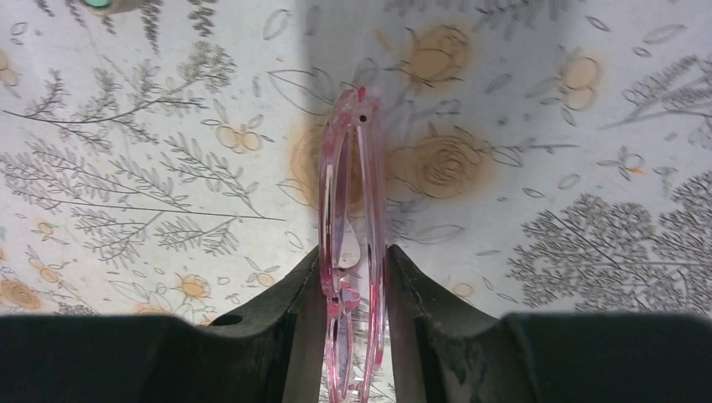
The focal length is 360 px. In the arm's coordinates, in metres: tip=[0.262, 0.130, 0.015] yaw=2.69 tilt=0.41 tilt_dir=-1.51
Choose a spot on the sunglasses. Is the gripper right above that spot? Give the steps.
Sunglasses: at (375, 210)
Where the gripper would land: (362, 238)
Error right in the picture ≈ 0.006 m
Error up in the picture ≈ 0.014 m
Picture right, in the arm's axes = (cos(yaw), sin(yaw)) = (cos(2.69), sin(2.69)) = (-0.900, 0.436)
Picture up, in the arm's axes = (-sin(yaw), cos(yaw)) = (-0.436, -0.900)
Move = error right * picture right + error up * picture up = 0.006 * (-0.900, 0.436) + 0.014 * (-0.436, -0.900) = (-0.012, -0.010) m
New position = tip + move = (0.262, 0.130) + (-0.012, -0.010) = (0.250, 0.120) m
Distance to move = sqrt((-0.012)^2 + (-0.010)^2) = 0.016 m
Lined up (within 0.02 m)? 0.016 < 0.02, so yes
